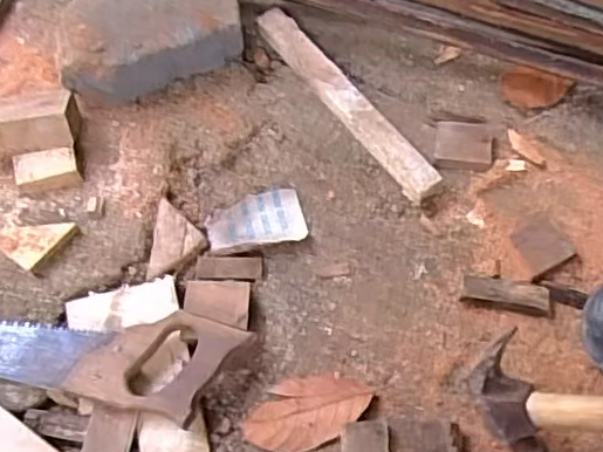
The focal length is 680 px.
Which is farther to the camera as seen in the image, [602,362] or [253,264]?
[253,264]

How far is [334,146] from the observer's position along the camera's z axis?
0.743m

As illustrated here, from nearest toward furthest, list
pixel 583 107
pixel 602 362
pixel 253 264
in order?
pixel 602 362 → pixel 253 264 → pixel 583 107

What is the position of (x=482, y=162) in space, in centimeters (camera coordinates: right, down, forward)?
(19.1, -6.7, 70.4)

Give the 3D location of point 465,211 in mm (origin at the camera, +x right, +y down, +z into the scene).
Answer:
(170, -15, 697)

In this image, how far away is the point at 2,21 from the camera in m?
0.841

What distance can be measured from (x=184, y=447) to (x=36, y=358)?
0.501ft

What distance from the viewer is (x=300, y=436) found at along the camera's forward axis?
1.973 feet

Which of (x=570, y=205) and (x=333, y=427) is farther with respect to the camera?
(x=570, y=205)

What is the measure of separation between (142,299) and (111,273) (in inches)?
1.70

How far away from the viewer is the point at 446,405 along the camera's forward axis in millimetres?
604

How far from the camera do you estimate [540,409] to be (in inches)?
19.68

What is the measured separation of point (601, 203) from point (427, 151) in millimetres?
189

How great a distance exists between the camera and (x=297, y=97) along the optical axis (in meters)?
0.773

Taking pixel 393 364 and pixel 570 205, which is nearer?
pixel 393 364

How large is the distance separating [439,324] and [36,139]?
44.5 centimetres

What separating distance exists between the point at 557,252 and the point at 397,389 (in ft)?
0.674

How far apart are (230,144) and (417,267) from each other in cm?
24.5

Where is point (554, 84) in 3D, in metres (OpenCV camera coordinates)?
(0.295, -0.165, 0.772)

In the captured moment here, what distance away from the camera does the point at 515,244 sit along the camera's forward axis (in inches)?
25.79

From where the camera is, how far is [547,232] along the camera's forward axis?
2.154 feet

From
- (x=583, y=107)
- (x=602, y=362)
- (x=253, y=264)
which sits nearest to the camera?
(x=602, y=362)

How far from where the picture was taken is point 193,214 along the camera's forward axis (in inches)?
28.80
